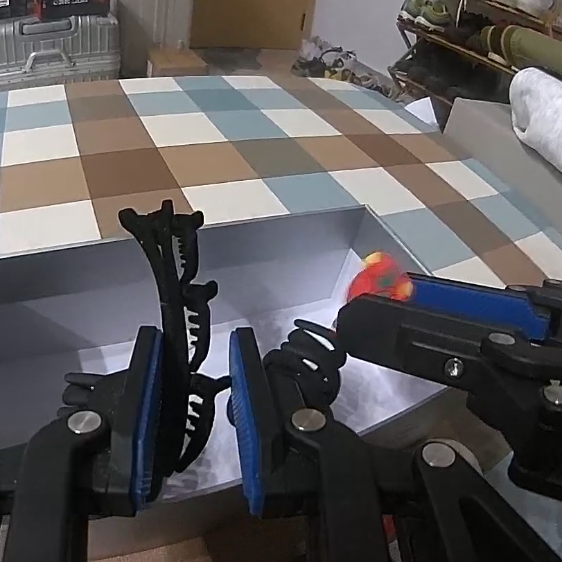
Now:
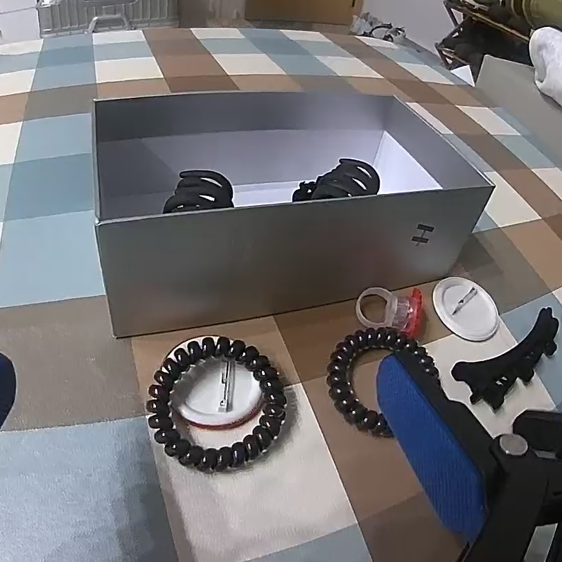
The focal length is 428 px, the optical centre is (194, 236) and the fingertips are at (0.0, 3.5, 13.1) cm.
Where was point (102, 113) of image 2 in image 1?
out of view
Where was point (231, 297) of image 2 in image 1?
[144, 528]
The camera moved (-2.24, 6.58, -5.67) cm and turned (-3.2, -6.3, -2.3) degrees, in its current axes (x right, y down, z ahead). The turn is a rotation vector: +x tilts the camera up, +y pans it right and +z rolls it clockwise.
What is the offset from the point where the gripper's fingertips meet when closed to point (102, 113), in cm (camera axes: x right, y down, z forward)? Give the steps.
Same point in image 1: out of view, so can't triangulate
Depth by eye ~ 20.4 cm
Right of the camera ~ -4.6 cm
Down from the camera ~ -6.1 cm
Offset = (right, down, depth) - fingertips = (-4.6, -6.1, 20.4) - (0.0, 3.5, 13.1) = (-4.6, -9.6, 7.3) cm
Would closing now pinch that exact spot? no
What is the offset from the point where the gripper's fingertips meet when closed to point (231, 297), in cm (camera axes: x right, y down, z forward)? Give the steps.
Same point in image 1: (144, 528)
Lens distortion: too large to triangulate
Depth by eye ~ 17.3 cm
Right of the camera = (x - centre x) * depth / focal length = (231 - 194) * 17.3 / 428 = 1.5 cm
Down from the camera = (y - centre y) * depth / focal length = (297 - 236) * 17.3 / 428 = 2.5 cm
Offset = (right, down, depth) - fingertips = (1.5, 2.5, 17.3) - (0.0, 3.5, 13.1) = (1.5, -1.0, 4.2) cm
Would closing now pinch that exact spot? no
